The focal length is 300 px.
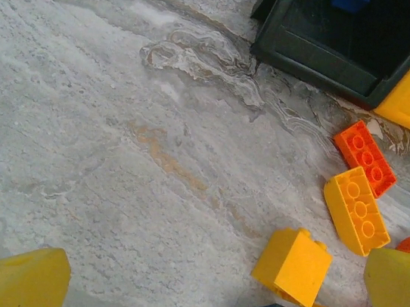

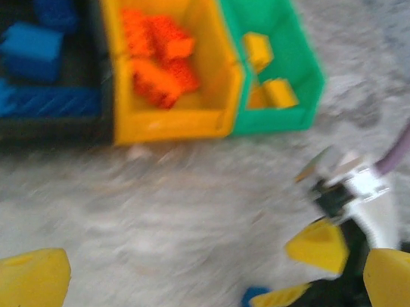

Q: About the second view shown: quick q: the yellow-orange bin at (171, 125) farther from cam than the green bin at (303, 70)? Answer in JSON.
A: {"estimate": false}
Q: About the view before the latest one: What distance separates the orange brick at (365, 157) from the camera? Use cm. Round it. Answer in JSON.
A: {"estimate_cm": 26}
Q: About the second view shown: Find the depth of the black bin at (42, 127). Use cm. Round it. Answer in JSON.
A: {"estimate_cm": 23}
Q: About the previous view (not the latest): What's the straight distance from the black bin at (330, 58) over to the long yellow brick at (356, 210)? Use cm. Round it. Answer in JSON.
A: {"estimate_cm": 12}
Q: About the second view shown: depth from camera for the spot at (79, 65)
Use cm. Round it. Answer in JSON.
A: {"estimate_cm": 31}
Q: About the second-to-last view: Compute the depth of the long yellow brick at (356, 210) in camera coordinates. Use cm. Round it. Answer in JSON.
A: {"estimate_cm": 24}
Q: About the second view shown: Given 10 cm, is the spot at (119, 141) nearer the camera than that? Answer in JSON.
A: {"estimate": false}
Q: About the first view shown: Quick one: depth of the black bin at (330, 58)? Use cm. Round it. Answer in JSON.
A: {"estimate_cm": 23}
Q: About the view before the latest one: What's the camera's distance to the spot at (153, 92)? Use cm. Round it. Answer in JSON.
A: {"estimate_cm": 22}
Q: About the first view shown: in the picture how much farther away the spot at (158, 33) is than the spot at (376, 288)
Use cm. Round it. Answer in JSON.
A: {"estimate_cm": 14}
